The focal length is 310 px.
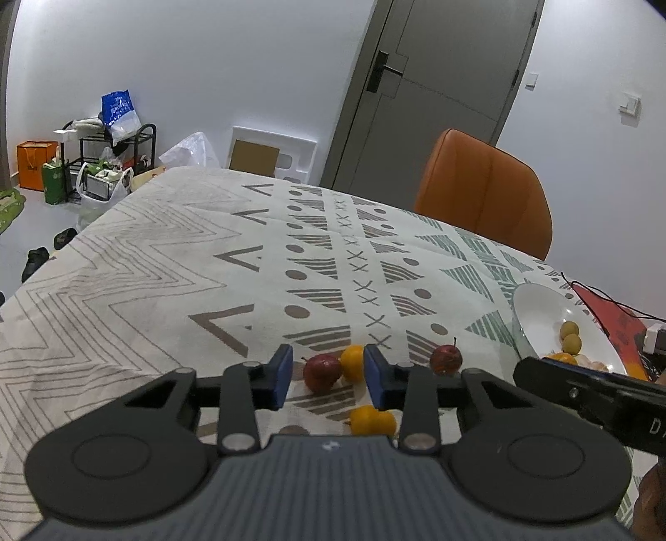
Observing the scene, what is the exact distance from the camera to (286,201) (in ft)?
1.269

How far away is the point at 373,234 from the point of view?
0.377 meters

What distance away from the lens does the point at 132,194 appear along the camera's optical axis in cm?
31.1

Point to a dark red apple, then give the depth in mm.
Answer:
(321,371), 176 mm

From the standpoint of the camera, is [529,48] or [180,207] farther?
[529,48]

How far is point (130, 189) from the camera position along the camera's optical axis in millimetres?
1300

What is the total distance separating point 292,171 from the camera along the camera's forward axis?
5.217 feet

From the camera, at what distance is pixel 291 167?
157.9 cm

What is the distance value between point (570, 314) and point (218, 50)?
1.742m

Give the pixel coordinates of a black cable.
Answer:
[611, 299]

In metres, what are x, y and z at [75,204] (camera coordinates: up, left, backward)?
(0.456, 1.590, -1.408)

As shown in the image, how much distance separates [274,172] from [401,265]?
1.418m

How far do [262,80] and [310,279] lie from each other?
1.491 meters

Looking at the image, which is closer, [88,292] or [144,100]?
[88,292]

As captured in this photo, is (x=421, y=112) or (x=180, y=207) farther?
(x=421, y=112)

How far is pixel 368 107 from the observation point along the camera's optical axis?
1413mm

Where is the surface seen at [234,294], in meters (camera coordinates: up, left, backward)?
(-0.012, 0.072, -0.225)

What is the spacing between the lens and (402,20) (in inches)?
44.06

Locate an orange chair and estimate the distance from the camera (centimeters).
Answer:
(482, 191), 72.1 centimeters

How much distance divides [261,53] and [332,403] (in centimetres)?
163.3
